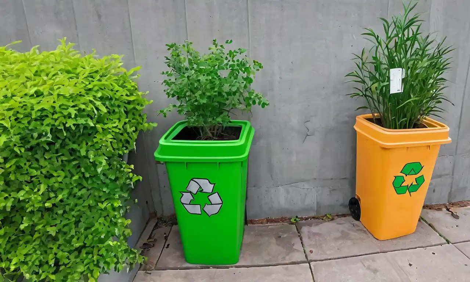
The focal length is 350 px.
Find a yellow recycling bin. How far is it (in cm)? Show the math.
Pixel: (393, 174)
Opposite edges: (376, 238), (425, 117)
Size in pixels = √((425 - 376)² + (238 - 117)²) = 131 px
Actual size ≈ 70.8 cm
Depth = focal length · actual size / size in pixels = 350 · 70.8 / 131 = 189.2 cm
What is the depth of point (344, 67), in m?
2.030
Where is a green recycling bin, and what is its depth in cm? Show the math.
Pixel: (208, 192)
Opposite edges: (185, 122), (214, 264)
Size in pixels = √((214 - 185)² + (264 - 122)²) = 145 px
Actual size ≈ 72.1 cm
Depth = focal length · actual size / size in pixels = 350 · 72.1 / 145 = 174.0 cm
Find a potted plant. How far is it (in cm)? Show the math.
Pixel: (209, 148)
Opposite edges: (209, 263), (213, 41)
Size in pixels = √((213 - 209)² + (263 - 41)²) = 222 px
Actual size ≈ 110.1 cm
Depth = focal length · actual size / size in pixels = 350 · 110.1 / 222 = 173.6 cm
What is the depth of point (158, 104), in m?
2.080
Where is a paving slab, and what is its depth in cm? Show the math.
Pixel: (251, 251)
Opposite edges: (161, 256), (300, 242)
Size in pixels = √((300 - 161)² + (256 - 242)²) = 140 px
Actual size ≈ 80.2 cm
Depth = focal length · actual size / size in pixels = 350 · 80.2 / 140 = 200.5 cm
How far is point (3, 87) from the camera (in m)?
1.388
